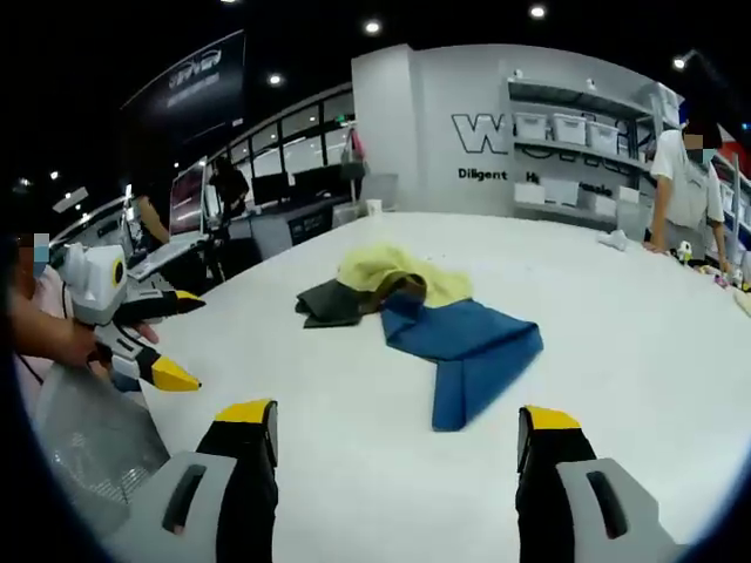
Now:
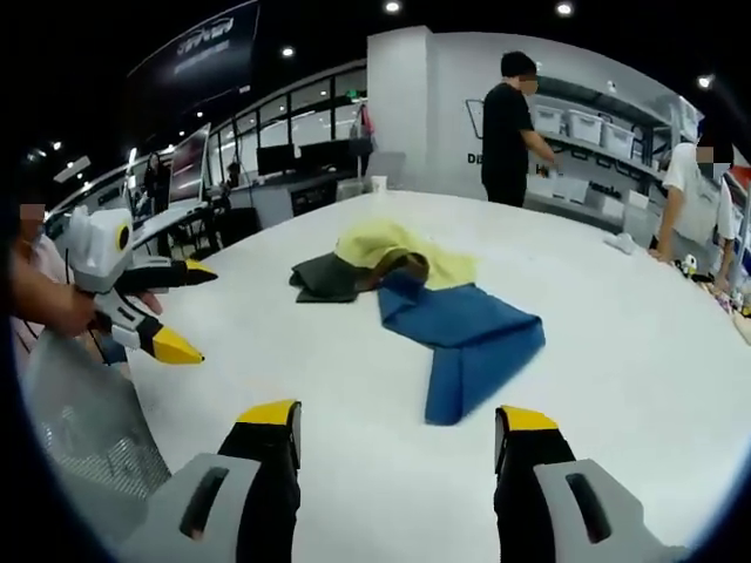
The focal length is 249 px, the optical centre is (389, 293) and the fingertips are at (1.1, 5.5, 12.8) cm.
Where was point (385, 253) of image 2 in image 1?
[385, 276]
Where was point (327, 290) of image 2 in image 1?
[333, 315]
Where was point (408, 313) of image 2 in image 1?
[410, 331]
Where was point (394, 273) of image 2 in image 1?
[395, 295]
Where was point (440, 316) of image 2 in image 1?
[441, 331]
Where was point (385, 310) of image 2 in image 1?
[388, 330]
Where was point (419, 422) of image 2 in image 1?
[426, 430]
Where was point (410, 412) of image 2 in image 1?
[416, 422]
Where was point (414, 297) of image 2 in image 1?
[415, 316]
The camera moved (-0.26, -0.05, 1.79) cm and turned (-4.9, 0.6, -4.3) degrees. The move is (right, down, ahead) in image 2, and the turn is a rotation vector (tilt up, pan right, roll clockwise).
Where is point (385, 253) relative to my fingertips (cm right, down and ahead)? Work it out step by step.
Same point in image 1: (385, 276)
Lens distortion: small
Without the rotation = (385, 276) rotated by (4.9, -0.6, 4.3) degrees = (384, 254)
Shift in x = 384 - 385 = -1 px, too small to triangulate
Depth ~ 35.1 cm
Right of the camera = (x - centre x) * depth / focal length = (385 - 389) * 35.1 / 249 = -0.6 cm
Down from the camera = (y - centre y) * depth / focal length = (253 - 293) * 35.1 / 249 = -5.6 cm
From the fingertips = (right, down, depth) - fingertips = (-0.6, -5.6, 35.1) - (1.1, 5.5, 12.8) = (-1.7, -11.1, 22.3) cm
Between the fingers? no
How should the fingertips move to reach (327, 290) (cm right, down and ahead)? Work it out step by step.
Same point in image 1: (333, 315)
Lens distortion: small
Without the rotation = (333, 315) rotated by (4.9, -0.6, 4.3) degrees = (330, 289)
Shift in x = 330 - 327 = 3 px, too small to triangulate
Depth ~ 34.6 cm
Right of the camera ~ -8.8 cm
Down from the camera ~ -0.5 cm
From the fingertips = (right, down, depth) - fingertips = (-8.8, -0.5, 34.6) - (1.1, 5.5, 12.8) = (-9.9, -6.0, 21.8) cm
Between the fingers? no
